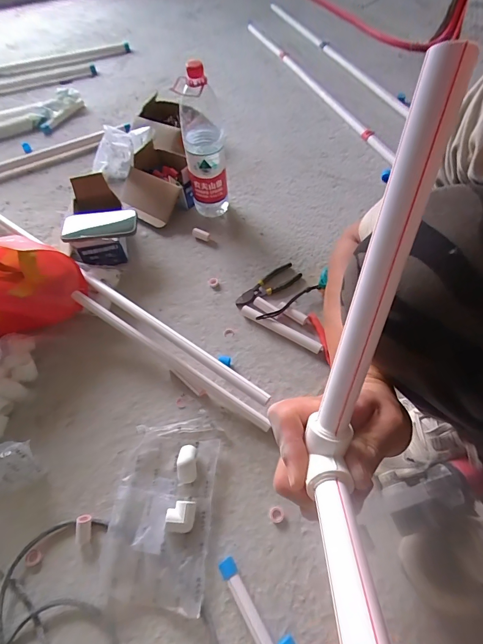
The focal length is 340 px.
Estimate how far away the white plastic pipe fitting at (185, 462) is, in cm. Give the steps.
Edge pixels: (186, 445), (187, 484)
True size across the line of sight ~ 6.3 cm
Size in pixels = sqrt((187 - 186)**2 + (484 - 445)**2) = 39 px
Distance from the camera = focal length * true size / size in pixels = 340 * 6.3 / 39 = 54.9 cm
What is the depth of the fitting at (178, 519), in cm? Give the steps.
Edge pixels: (180, 500), (180, 534)
True size across the line of sight ~ 5.0 cm
Size in pixels = 534 - 500 = 34 px
Distance from the camera = focal length * true size / size in pixels = 340 * 5.0 / 34 = 50.0 cm
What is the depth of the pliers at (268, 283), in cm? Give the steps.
Edge pixels: (235, 305), (294, 270)
True size across the line of sight ~ 14.9 cm
Size in pixels = sqrt((294 - 235)**2 + (305 - 270)**2) = 69 px
Distance from the camera = focal length * true size / size in pixels = 340 * 14.9 / 69 = 73.4 cm
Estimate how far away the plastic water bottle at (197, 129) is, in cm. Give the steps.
Edge pixels: (189, 60), (218, 217)
True size across the line of sight ~ 35.9 cm
Size in pixels = sqrt((218 - 189)**2 + (217 - 60)**2) = 160 px
Distance from the camera = focal length * true size / size in pixels = 340 * 35.9 / 160 = 76.3 cm
